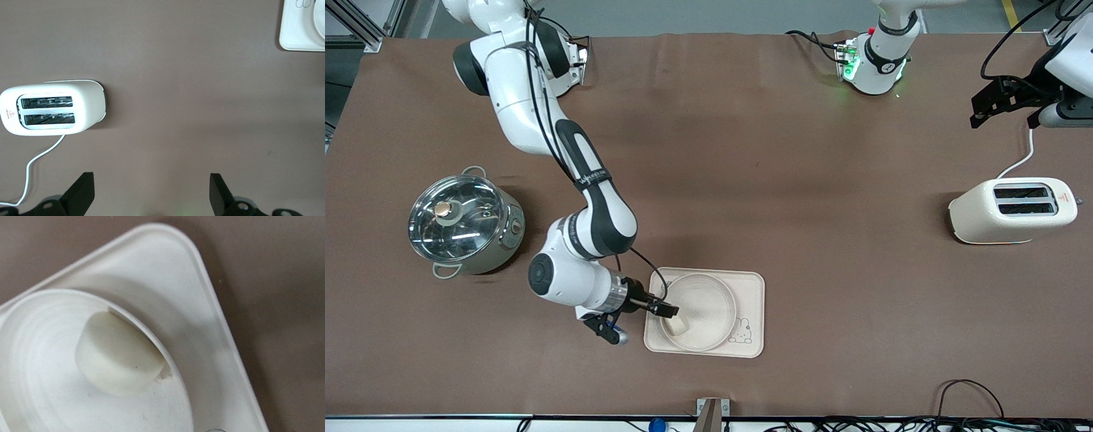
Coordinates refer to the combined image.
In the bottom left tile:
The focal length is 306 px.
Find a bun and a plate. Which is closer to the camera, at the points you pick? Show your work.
Bun: pixel (118, 354), depth ≈ 21.2 cm
Plate: pixel (71, 417), depth ≈ 29.8 cm
Comparison: 21.2 < 29.8
Closer: bun
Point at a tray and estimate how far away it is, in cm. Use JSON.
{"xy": [188, 275], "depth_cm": 20.7}
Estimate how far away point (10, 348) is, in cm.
29.1
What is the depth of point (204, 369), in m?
0.22
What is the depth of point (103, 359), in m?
0.21
